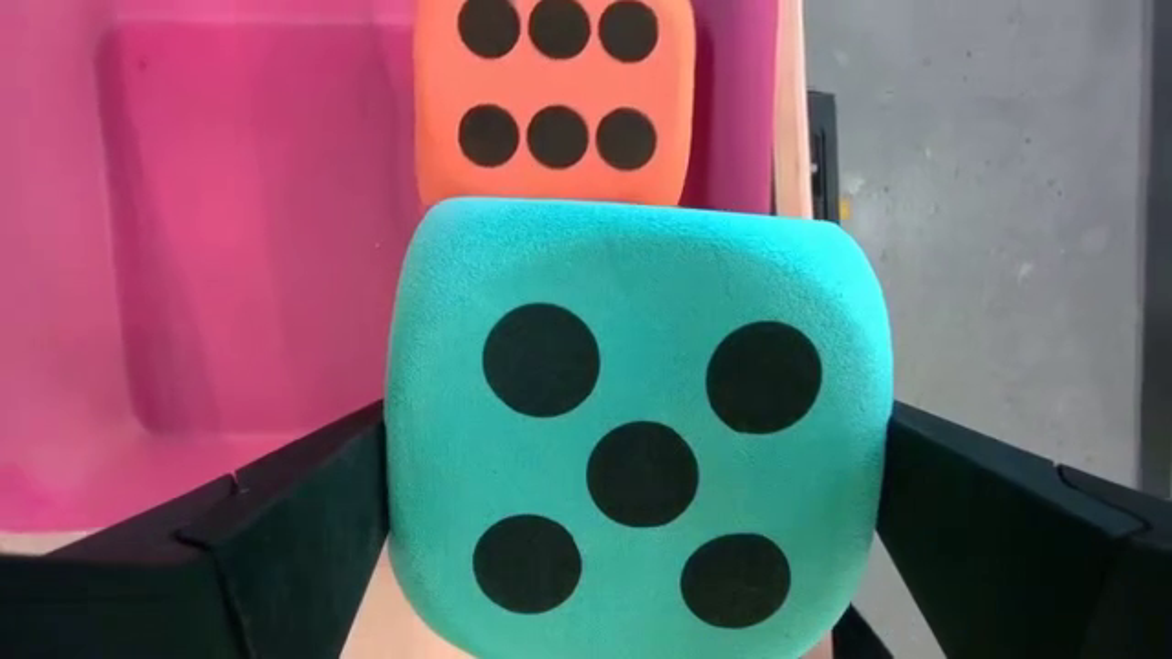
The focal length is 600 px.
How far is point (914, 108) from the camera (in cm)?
105.4
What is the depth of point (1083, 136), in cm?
108.0
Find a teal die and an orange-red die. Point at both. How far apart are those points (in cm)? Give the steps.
Teal die: at (641, 368), depth ~ 8.8 cm
Orange-red die: at (555, 79), depth ~ 16.2 cm
Difference in the image plane ~ 7.5 cm
Depth difference = 16.2 - 8.8 = 7.4 cm
Distance = sqrt(difference in the image plane**2 + depth difference**2) = sqrt(7.5**2 + 7.4**2) = 10.5 cm
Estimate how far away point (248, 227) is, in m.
0.24
